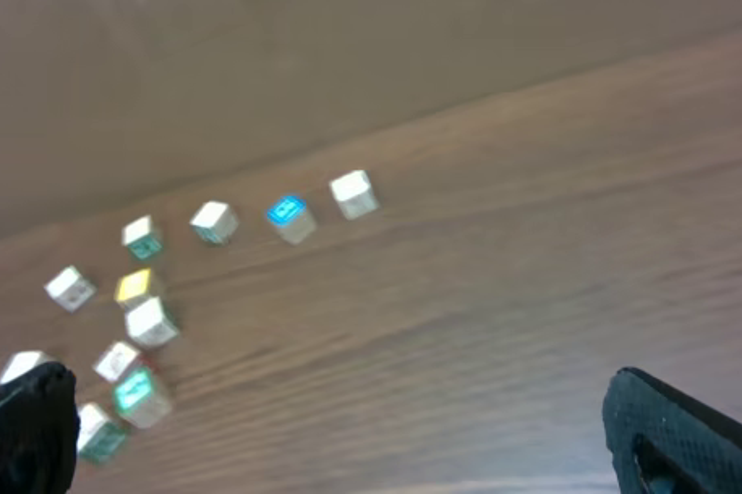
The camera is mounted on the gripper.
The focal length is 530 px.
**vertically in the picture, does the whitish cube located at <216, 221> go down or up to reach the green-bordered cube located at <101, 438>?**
Down.

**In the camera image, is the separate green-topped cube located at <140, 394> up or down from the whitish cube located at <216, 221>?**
Down.

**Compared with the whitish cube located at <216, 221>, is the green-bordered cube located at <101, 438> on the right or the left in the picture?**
Left.

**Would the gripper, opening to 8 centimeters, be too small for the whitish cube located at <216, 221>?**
No.

